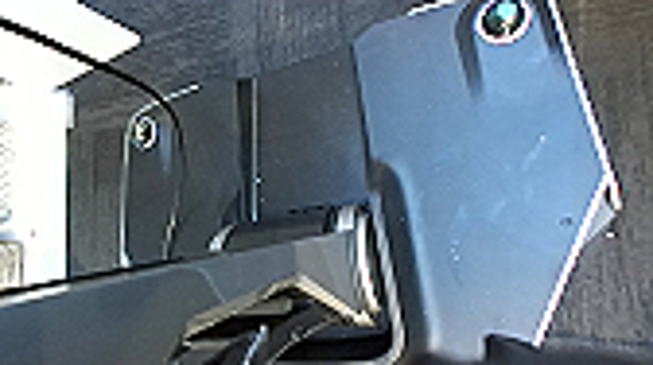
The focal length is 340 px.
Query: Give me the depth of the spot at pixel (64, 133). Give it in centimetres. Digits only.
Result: 100.2
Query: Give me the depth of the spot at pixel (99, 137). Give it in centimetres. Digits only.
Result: 97.1
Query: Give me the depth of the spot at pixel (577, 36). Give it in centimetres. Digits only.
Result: 64.9
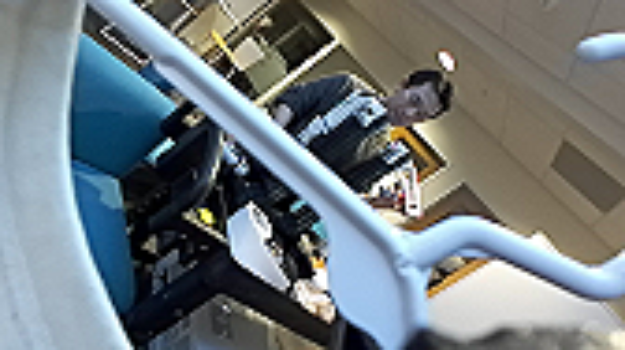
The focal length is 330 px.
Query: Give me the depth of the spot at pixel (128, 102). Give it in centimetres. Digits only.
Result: 98.5
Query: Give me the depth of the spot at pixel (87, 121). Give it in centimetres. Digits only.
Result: 95.1
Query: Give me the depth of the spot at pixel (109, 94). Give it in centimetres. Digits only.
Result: 94.7
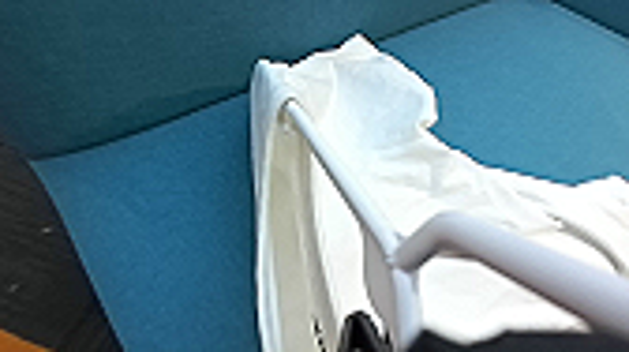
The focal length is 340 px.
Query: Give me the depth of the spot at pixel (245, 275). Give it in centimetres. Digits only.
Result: 32.9
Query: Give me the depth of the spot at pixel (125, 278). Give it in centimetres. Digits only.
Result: 31.9
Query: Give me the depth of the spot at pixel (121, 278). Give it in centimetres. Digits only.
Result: 31.9
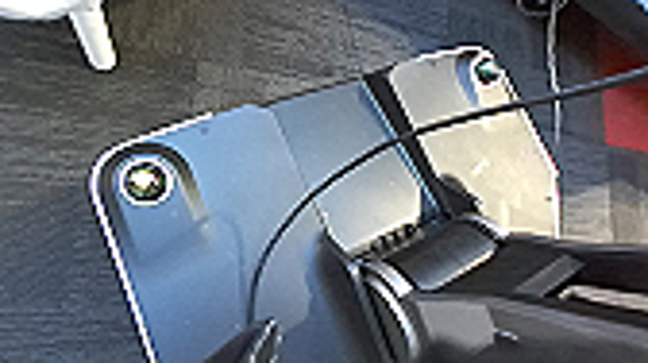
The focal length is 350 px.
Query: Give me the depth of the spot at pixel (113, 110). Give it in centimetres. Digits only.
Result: 66.1
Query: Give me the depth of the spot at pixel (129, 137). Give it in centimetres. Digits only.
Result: 66.1
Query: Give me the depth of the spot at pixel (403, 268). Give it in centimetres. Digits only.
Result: 39.0
